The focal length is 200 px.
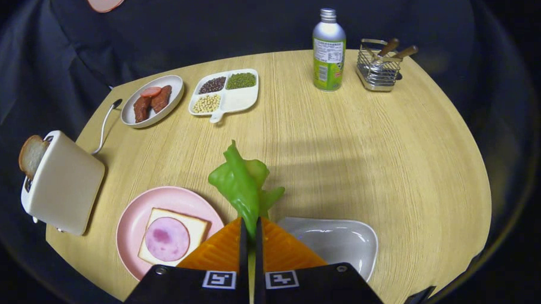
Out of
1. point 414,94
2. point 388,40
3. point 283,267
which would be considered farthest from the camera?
point 388,40

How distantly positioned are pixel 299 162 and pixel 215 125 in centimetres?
19.1

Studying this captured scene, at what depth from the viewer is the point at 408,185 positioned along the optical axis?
9.55 inches

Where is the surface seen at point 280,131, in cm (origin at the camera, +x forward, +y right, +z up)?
(34.2, 1.8, 4.1)

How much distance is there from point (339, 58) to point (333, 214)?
0.979 feet

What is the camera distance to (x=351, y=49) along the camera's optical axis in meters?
0.485

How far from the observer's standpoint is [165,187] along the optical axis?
26.5 cm

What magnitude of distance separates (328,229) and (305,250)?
0.151 meters

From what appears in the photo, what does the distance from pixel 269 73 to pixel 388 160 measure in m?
0.357

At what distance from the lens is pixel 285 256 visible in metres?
0.093

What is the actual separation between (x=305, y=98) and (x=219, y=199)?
0.894ft

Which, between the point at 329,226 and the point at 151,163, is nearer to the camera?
the point at 329,226

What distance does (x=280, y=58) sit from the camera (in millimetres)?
502

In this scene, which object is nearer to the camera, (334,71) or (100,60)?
(334,71)

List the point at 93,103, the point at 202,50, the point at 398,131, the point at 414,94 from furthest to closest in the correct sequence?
the point at 93,103, the point at 202,50, the point at 414,94, the point at 398,131

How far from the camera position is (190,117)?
0.406m

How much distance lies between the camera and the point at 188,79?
0.514 m

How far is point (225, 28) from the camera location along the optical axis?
0.513 meters

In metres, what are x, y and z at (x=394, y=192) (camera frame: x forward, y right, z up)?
(0.243, 0.183, -0.071)

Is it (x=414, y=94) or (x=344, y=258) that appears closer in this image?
(x=344, y=258)

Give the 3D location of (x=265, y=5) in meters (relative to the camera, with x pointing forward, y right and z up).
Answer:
(0.420, 0.000, 0.493)

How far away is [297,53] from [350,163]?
42.3cm

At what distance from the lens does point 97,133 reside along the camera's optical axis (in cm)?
44.7
